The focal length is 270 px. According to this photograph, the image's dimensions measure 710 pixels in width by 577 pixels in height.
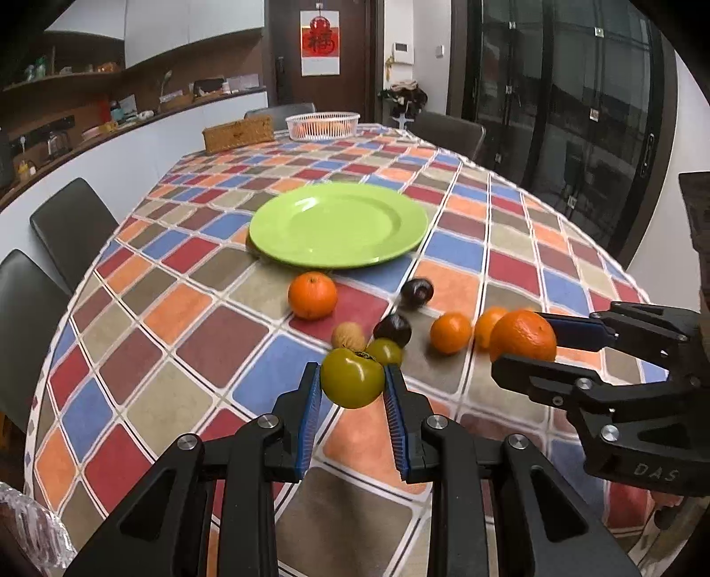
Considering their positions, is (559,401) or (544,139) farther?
(544,139)

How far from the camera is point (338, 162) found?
56.1cm

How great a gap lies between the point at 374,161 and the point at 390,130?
0.510 meters

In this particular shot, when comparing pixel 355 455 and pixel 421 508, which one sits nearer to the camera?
pixel 421 508

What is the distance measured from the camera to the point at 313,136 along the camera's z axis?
78.3 cm

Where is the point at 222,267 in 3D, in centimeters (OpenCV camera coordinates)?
(-14.7, -3.9, 28.4)

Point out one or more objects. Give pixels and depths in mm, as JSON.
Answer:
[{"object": "woven box", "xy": [238, 132], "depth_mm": 755}, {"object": "white basket", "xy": [322, 124], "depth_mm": 748}, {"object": "green persimmon", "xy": [352, 377], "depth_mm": 110}, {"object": "empty green plate", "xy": [337, 224], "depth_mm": 336}, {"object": "walnut", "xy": [347, 335], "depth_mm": 189}, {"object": "small green fruit", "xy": [384, 351], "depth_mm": 178}]

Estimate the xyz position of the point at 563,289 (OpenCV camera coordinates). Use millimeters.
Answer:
(258, -15, 259)

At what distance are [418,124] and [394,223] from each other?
0.766 meters

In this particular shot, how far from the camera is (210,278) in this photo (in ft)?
0.888

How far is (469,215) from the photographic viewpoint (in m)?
0.378

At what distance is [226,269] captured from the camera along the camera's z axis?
0.923 feet

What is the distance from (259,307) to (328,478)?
15.7 cm

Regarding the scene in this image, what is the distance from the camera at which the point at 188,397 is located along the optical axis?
0.560ft

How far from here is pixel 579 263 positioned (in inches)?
11.92

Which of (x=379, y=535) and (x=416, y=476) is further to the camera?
(x=379, y=535)

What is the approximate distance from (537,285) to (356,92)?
248.8cm

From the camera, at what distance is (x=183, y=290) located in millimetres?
257
